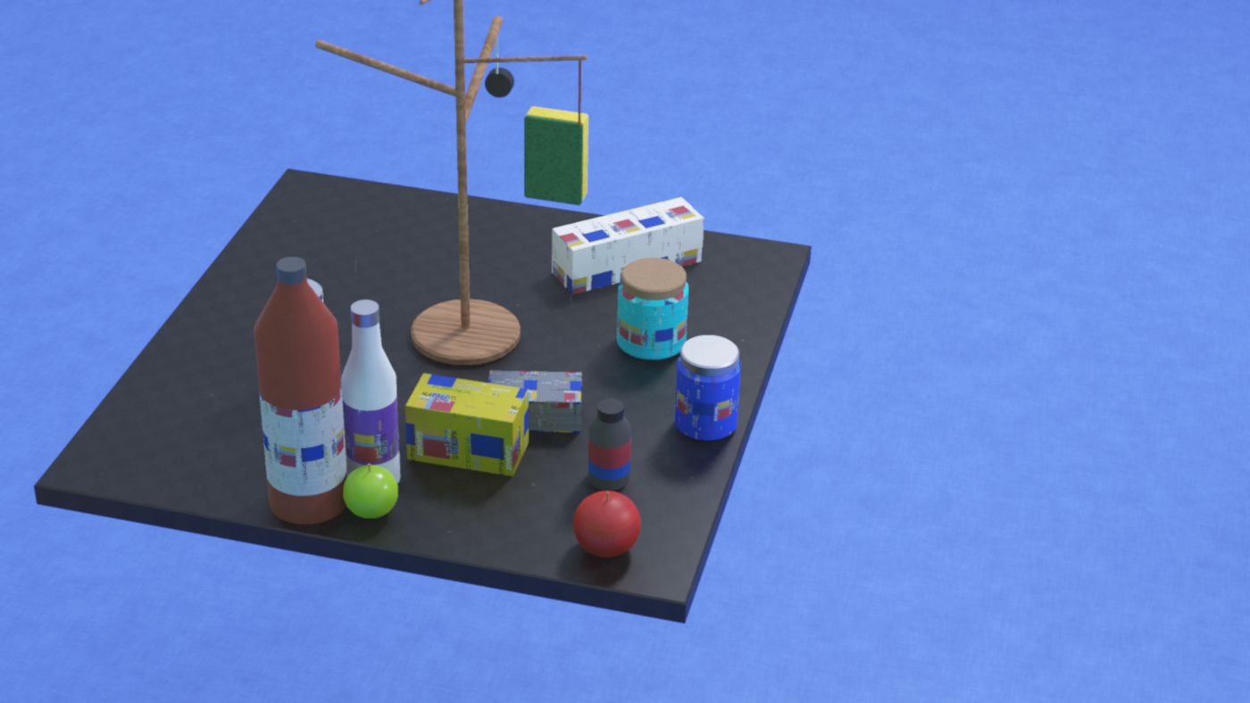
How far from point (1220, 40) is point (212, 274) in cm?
332.7

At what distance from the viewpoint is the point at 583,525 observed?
7.484 feet

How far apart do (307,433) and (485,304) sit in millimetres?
477

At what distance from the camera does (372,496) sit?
2326 mm

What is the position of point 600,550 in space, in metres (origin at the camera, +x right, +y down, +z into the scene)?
(-0.026, 0.215, 2.284)

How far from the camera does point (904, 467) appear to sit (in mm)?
3811

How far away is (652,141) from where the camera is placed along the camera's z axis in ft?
15.78

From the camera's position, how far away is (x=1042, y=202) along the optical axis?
4.62 meters

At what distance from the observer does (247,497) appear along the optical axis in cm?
238.7

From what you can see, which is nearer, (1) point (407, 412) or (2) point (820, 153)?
(1) point (407, 412)

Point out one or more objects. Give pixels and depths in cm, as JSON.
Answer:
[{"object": "jar", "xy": [652, 309], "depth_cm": 258.4}]

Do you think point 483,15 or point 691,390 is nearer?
point 691,390

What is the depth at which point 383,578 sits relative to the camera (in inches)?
138.64

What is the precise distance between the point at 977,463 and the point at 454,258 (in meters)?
1.36

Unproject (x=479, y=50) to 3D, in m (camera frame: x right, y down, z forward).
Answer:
(-0.356, -0.735, 5.176)

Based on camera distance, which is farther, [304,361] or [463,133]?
[463,133]

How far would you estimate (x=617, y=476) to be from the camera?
240.4 centimetres

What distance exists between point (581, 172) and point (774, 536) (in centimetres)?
129.2
